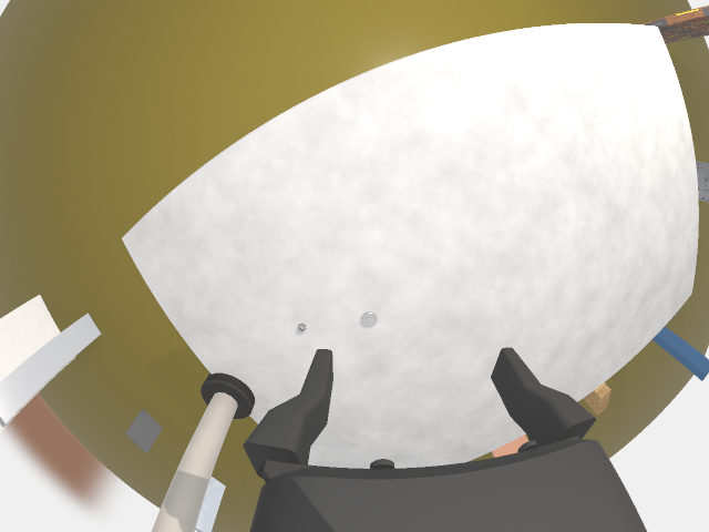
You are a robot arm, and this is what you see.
What's the depth of the coin at (369, 319) in this frame? -> About 0.338 m
What's the depth to the surface at (506, 150)? -> About 0.273 m
Tell me the distance from the viewpoint to the surface at (102, 319). -> About 1.166 m
how far the coin at (369, 319) from the surface at (359, 226) -> About 0.116 m
Find which of the surface at (557, 307) and the surface at (144, 286) lies farther from the camera. -> The surface at (144, 286)
Compute the depth of the surface at (359, 226) in camera coordinates. -> About 0.303 m
